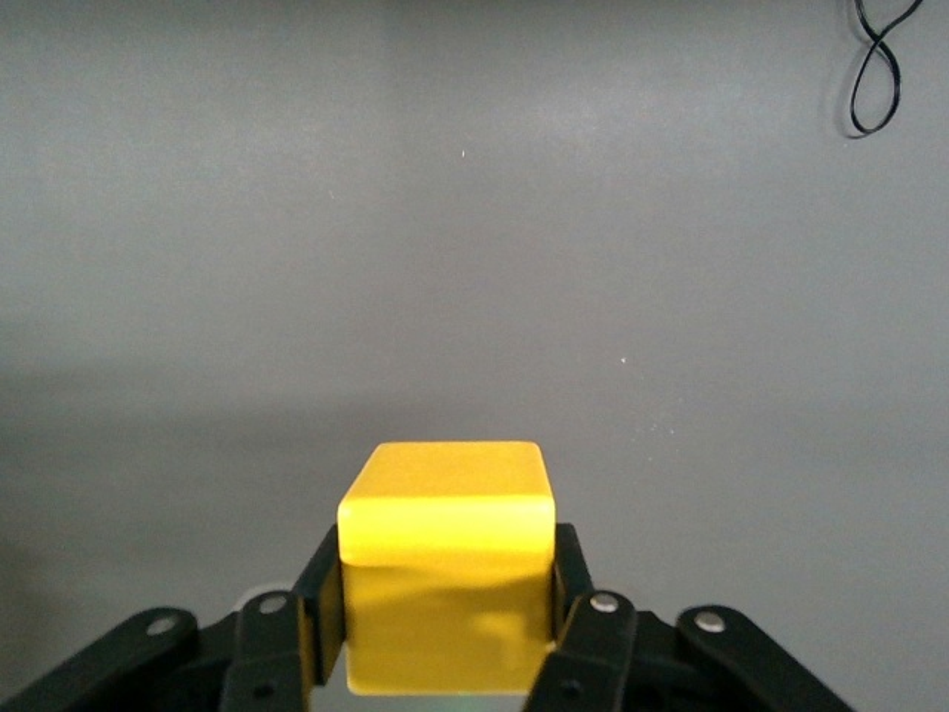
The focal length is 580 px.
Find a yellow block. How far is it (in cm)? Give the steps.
Position in the image: (447, 522)
Opposite edges: (343, 568), (550, 568)
Span in pixels = 550 - 343 = 207 px
Actual span ≈ 4.7 cm
Depth = focal length · actual span / span in pixels = 580 · 4.7 / 207 = 13.2 cm
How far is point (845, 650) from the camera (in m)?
0.595
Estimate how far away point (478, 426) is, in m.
0.552
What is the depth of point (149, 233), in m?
0.522
